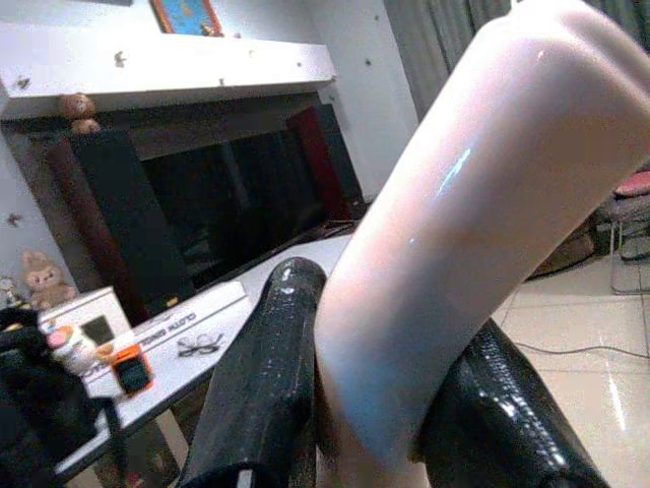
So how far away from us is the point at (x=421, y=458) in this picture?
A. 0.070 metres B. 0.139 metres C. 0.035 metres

A

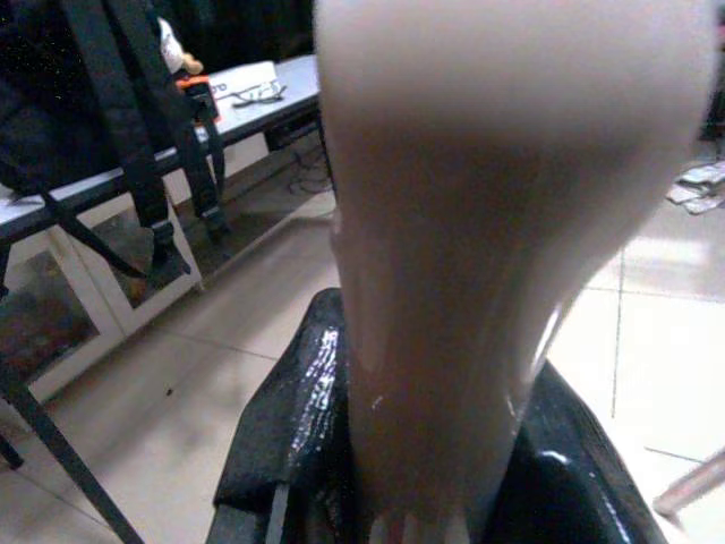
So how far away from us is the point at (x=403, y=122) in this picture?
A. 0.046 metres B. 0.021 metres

A

